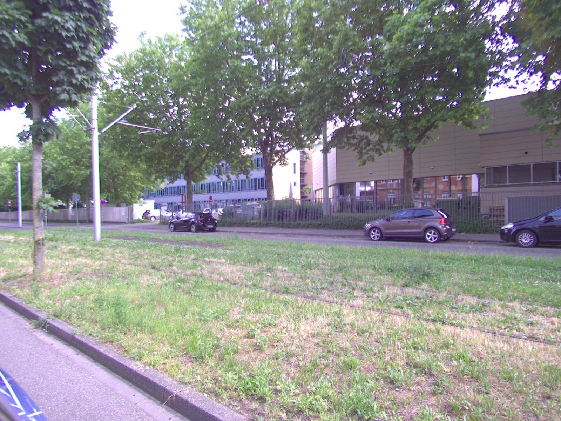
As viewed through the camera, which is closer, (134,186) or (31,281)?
(31,281)

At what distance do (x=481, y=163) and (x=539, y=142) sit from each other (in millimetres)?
2744

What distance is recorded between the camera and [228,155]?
29.8 metres

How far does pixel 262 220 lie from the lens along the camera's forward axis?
87.9 ft

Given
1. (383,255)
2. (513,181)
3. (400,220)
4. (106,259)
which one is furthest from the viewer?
(513,181)

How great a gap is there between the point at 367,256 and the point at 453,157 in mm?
18473

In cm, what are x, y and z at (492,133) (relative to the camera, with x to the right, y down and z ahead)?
(1404, -495, 2301)

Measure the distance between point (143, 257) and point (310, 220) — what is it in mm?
14922

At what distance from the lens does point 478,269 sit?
7.17 meters

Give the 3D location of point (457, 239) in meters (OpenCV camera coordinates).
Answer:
(7.60, 1.22, 14.98)

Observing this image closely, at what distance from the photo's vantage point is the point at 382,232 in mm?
15450

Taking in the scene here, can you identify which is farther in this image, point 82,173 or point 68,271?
point 82,173

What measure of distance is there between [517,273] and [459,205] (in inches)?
602

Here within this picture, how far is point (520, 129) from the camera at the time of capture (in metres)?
18.2

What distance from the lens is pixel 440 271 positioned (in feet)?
22.7

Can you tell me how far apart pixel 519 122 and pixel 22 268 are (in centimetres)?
2626

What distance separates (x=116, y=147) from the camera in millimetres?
31822

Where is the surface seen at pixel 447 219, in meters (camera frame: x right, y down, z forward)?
(6.66, 0.33, 13.88)

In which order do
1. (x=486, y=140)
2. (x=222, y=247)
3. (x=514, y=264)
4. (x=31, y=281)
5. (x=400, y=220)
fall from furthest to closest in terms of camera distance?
(x=486, y=140) > (x=400, y=220) > (x=222, y=247) > (x=514, y=264) > (x=31, y=281)

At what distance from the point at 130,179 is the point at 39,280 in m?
38.3

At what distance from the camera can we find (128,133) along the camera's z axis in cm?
3302

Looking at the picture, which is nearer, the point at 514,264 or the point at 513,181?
the point at 514,264

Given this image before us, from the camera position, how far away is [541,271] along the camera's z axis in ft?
23.4
